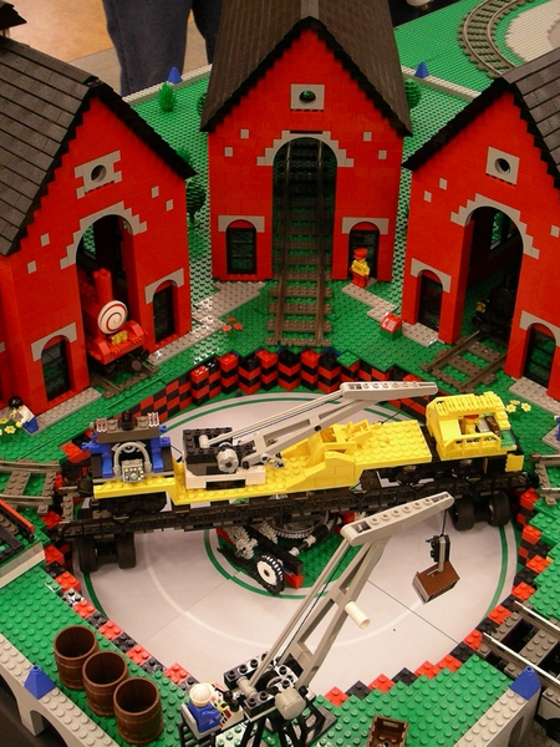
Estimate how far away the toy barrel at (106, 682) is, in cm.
72.6
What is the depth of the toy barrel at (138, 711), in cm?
71.5
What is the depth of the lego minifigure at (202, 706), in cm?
64.3
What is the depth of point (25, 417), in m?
0.94
